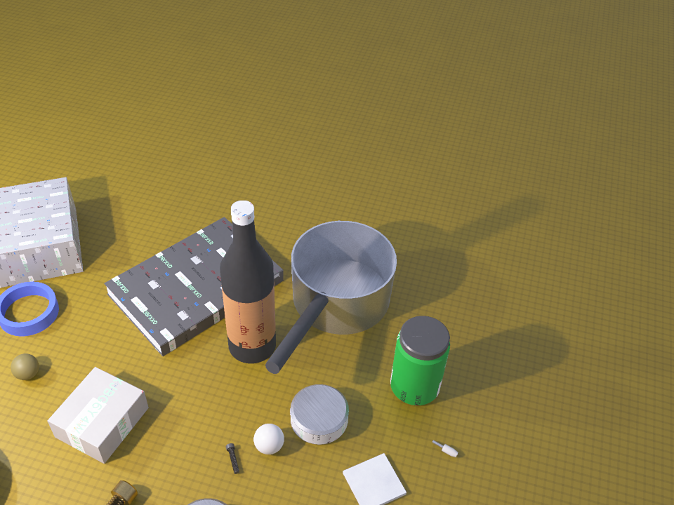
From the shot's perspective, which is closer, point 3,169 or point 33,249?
point 33,249

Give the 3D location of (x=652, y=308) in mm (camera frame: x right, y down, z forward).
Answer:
(539, 96, 1312)

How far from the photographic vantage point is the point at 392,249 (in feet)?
4.11

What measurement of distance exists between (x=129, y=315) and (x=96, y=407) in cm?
19.9

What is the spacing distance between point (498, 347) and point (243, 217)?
494 millimetres

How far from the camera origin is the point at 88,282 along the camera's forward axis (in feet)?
4.28

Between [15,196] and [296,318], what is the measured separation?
0.53 m

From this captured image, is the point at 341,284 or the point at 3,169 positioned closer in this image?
the point at 341,284

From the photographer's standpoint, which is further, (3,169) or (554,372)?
(3,169)

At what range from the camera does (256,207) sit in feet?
4.74

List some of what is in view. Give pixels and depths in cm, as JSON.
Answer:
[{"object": "plug", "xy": [446, 449], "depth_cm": 110.5}, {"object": "jar", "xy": [420, 360], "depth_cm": 108.0}]

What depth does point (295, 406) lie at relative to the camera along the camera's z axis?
43.89 inches

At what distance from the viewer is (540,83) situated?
175.8cm

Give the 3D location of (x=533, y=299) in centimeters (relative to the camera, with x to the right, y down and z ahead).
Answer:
(33.7, 8.1, 131.6)

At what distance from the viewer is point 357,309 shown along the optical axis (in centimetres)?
120.5

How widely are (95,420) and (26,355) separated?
17.1 cm

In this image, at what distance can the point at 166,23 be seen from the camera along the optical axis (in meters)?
1.87

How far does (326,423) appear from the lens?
3.600ft
